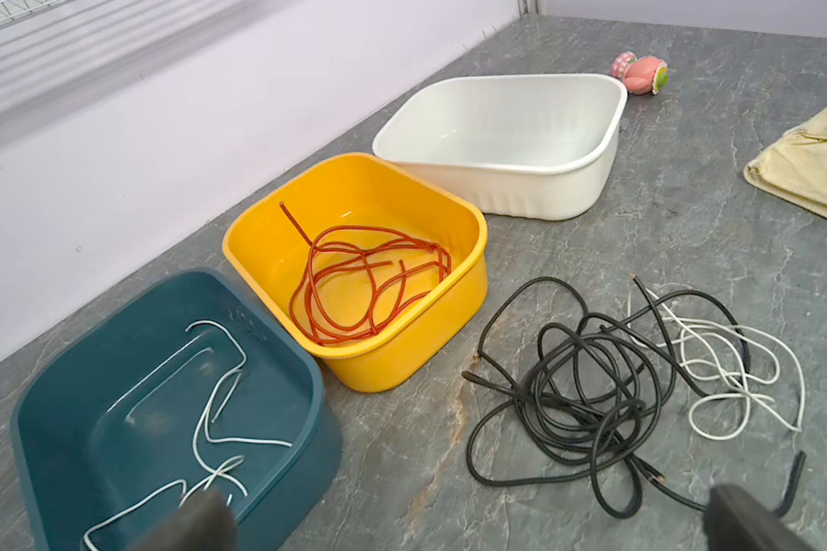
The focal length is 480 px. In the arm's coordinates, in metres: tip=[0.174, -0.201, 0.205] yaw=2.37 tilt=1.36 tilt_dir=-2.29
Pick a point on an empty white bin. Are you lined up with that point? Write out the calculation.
Empty white bin: at (511, 188)
Spot straight below the gripper: below the picture
Error right in the picture ~ 0.022 m
Error up in the picture ~ 0.321 m
Picture right, in the arm's axes = (cos(yaw), sin(yaw)) = (cos(2.37), sin(2.37)) = (-0.717, 0.697)
Picture up, in the arm's axes = (-sin(yaw), cos(yaw)) = (-0.697, -0.717)
Move = error right * picture right + error up * picture up = 0.022 * (-0.717, 0.697) + 0.321 * (-0.697, -0.717) = (-0.240, -0.215) m
Target = tip + move = (0.174, -0.201) + (-0.240, -0.215) = (-0.066, -0.416) m
Length of the move = sqrt((-0.240)**2 + (-0.215)**2) = 0.322 m
Lined up (within 0.02 m)? 0.322 >= 0.02, so no
